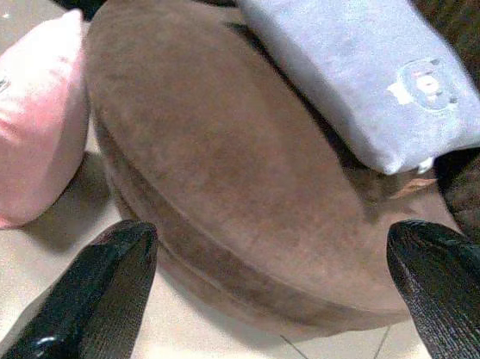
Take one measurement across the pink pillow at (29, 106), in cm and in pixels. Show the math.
True size ≈ 33.7 cm
Endpoints: (29, 32), (29, 222)
Apparent size = 222 - 32 = 190 px
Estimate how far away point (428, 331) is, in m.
0.086
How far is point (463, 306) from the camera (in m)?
0.072
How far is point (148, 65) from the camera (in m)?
0.507
